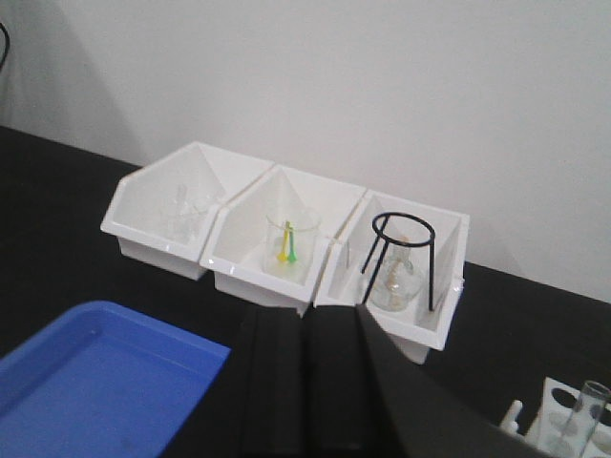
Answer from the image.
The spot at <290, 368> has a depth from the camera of nine centimetres.
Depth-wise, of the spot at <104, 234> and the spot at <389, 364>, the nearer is the spot at <389, 364>.
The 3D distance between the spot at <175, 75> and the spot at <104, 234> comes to thirty-one centimetres.
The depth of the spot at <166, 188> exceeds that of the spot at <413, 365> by sixty-six centimetres.
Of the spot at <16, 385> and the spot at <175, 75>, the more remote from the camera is the spot at <175, 75>.
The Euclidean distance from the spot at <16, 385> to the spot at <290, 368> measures fifty-one centimetres.
